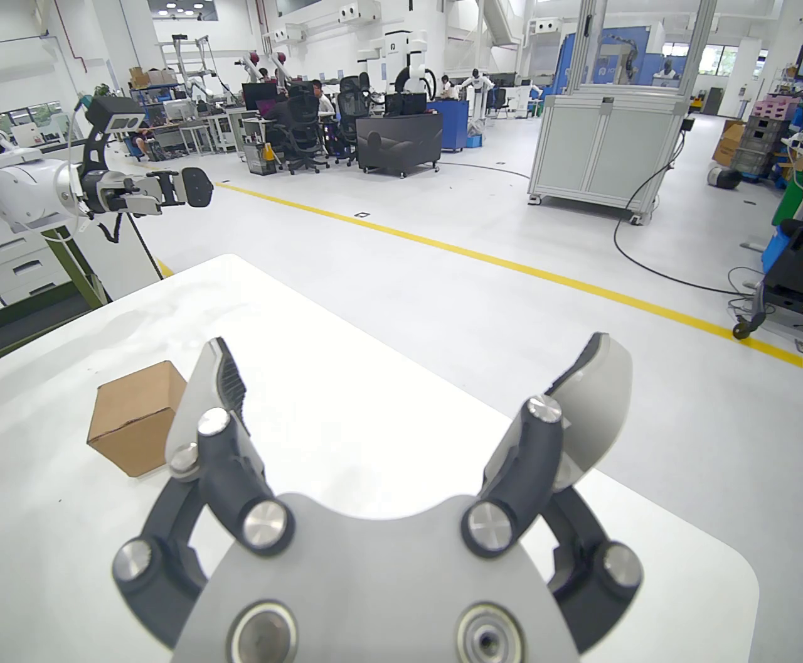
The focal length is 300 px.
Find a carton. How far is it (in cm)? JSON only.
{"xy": [135, 417], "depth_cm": 28.8}
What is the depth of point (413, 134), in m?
2.928
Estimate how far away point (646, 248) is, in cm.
206.1
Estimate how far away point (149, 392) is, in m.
0.315
